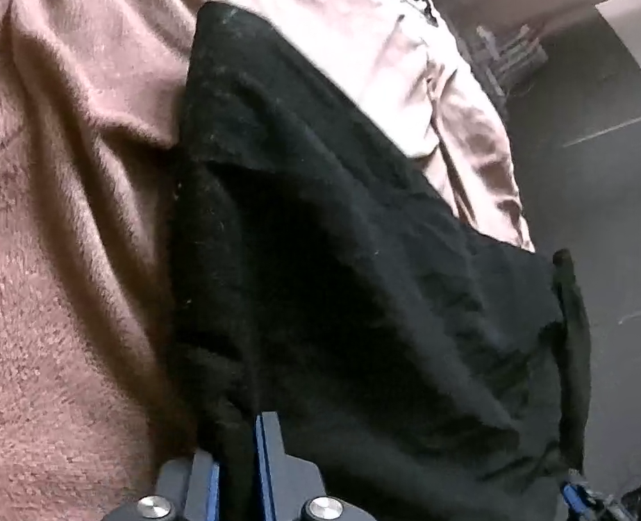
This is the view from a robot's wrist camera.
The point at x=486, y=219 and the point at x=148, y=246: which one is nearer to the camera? The point at x=148, y=246.
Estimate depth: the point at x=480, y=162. 534 millimetres.
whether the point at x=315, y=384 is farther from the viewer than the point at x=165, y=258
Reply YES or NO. YES.
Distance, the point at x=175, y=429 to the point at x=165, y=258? 51 millimetres.
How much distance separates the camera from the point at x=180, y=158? 123 millimetres.
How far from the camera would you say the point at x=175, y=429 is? 108 millimetres.
